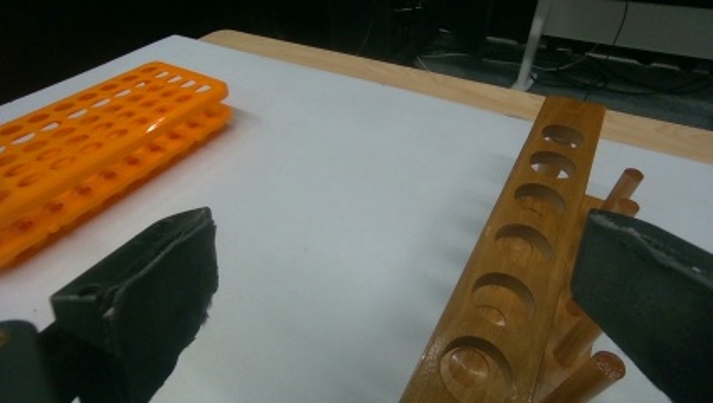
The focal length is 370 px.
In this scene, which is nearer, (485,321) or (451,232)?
(485,321)

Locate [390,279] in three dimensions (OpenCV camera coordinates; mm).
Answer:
(23, 52, 243)

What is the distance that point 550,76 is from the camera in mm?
1717

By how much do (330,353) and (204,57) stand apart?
480 millimetres

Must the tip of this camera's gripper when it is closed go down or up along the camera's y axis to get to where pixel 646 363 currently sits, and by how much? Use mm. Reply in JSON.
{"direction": "down", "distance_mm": 23}

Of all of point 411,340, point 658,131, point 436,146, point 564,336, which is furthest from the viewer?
point 658,131

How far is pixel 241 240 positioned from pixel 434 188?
0.159 metres

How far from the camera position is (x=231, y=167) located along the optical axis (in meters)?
0.339

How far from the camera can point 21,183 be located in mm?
262

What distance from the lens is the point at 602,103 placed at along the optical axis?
1536 mm

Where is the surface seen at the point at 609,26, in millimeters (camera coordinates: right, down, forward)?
(947, -654, 1353)

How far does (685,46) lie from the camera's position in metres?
1.289

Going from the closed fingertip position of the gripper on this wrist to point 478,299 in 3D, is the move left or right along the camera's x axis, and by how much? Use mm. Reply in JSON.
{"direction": "right", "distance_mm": 37}

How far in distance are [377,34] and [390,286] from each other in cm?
152.6

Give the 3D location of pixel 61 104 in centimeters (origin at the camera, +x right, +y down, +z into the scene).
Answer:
(-27.8, -9.1, 34.2)

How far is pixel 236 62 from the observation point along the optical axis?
0.508m

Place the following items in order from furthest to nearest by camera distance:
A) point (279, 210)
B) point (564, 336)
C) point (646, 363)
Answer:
point (279, 210)
point (564, 336)
point (646, 363)

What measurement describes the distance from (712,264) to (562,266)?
87mm

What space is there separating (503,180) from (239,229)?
0.218 m

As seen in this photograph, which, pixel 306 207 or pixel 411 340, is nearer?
pixel 411 340

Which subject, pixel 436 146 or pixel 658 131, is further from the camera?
pixel 658 131

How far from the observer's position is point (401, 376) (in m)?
0.198

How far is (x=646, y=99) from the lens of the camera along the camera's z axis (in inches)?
60.22

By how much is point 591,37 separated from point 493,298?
5.525ft

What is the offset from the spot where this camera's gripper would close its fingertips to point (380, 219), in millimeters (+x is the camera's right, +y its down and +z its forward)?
(10, 8, 170)

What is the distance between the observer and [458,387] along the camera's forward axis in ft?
0.373

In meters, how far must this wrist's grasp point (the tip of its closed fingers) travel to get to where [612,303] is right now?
0.060
